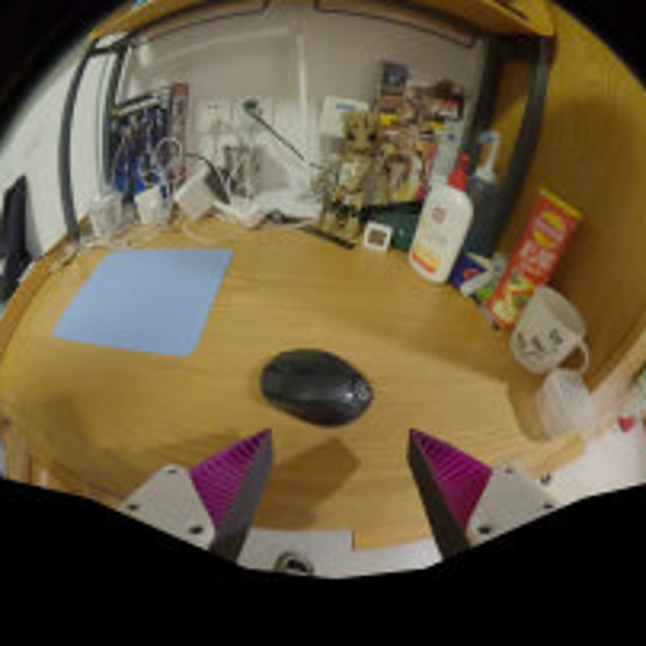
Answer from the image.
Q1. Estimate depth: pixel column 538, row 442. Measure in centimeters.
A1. 22.1 centimeters

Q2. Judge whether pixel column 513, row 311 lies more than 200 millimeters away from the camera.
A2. Yes

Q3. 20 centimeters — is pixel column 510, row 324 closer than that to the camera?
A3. No

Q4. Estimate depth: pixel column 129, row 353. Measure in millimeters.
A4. 257 millimeters

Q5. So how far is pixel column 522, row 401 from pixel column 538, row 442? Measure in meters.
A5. 0.060 meters

